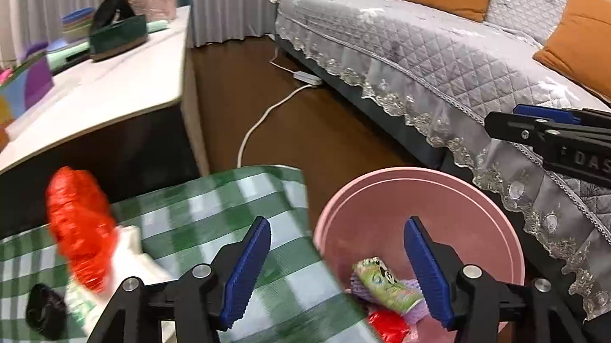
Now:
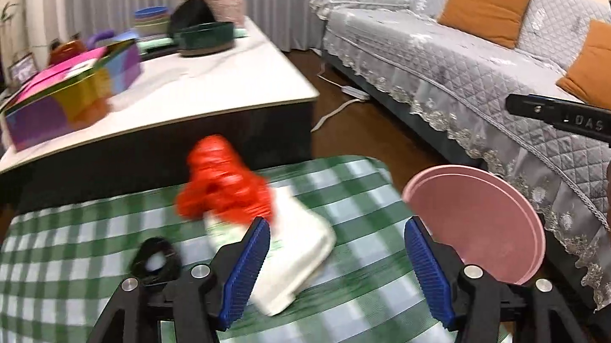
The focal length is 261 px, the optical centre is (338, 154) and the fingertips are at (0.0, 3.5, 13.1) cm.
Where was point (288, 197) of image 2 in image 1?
[127, 247]
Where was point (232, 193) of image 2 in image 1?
[70, 244]
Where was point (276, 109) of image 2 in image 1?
[149, 118]
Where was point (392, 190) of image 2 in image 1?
[294, 219]
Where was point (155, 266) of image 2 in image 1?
[42, 315]
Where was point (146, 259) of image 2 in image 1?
[40, 306]
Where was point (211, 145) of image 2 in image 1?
[57, 181]
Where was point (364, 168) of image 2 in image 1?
[262, 187]
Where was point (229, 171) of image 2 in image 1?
[67, 217]
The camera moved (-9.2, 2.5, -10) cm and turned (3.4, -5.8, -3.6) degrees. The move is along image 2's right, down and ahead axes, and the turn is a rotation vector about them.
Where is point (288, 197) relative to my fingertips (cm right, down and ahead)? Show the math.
In image 1: (127, 247)
Lens distortion: too large to triangulate
Depth ~ 24.2 cm
Right of the camera = (x - centre x) * depth / focal length = (288 - 338) * 24.2 / 261 = -4.6 cm
Down from the camera = (y - centre y) * depth / focal length = (197 - 154) * 24.2 / 261 = 4.0 cm
From the fingertips = (right, down, depth) - fingertips = (-4.6, 4.0, 24.2) - (0.0, 3.5, 13.1) = (-4.6, 0.5, 11.1) cm
Between the fingers? no
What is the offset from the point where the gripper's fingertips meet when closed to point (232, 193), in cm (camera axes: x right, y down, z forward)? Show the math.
In image 1: (70, 244)
Lens distortion: too large to triangulate
Depth ~ 21.5 cm
Right of the camera ~ -9.4 cm
Down from the camera ~ 3.4 cm
From the fingertips = (right, down, depth) - fingertips = (-9.4, 3.4, 21.5) - (0.0, 3.5, 13.1) = (-9.4, -0.1, 8.4) cm
Between the fingers? no
